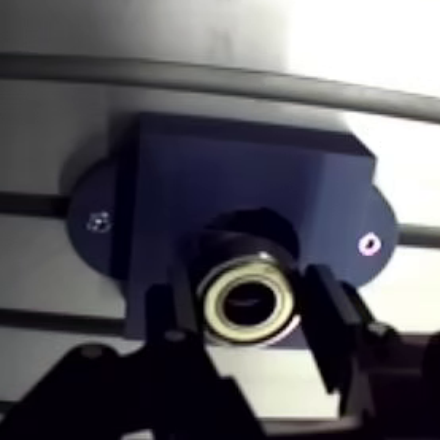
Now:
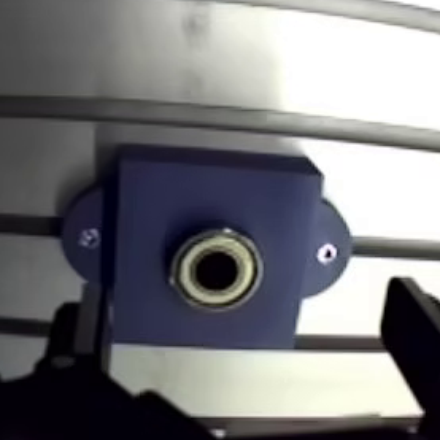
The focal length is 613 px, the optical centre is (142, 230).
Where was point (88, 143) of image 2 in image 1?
[100, 111]
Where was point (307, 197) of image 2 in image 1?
[355, 182]
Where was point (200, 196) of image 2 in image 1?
[232, 176]
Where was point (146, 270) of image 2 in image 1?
[166, 261]
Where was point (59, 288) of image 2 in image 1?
[64, 277]
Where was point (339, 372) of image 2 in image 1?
hidden
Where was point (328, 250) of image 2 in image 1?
[370, 239]
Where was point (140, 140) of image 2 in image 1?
[160, 108]
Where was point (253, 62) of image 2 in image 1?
[294, 22]
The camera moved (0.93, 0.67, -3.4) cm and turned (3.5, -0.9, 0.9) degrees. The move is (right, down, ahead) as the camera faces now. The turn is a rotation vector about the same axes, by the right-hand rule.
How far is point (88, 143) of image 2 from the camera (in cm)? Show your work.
Match in image 1: (100, 111)
Lens distortion: small
With the camera's turn undone = (100, 111) rotated by (-3.5, 0.9, -0.9) degrees = (108, 150)
Parallax in x = 108 - 88 = 20 px
Pixels from centre = 108 - 142 = -34 px
Depth = (focal length * move right - pixels from centre * move ahead) / parallax = (613 * 0.93 - (-34) * (-3.4)) / 20 = (570.09 - 115.6) / 20 = 454.49 / 20 = 22.7 cm
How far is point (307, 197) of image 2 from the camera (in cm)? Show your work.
Match in image 1: (355, 182)
Lens distortion: too large to triangulate
Depth ~ 21.8 cm
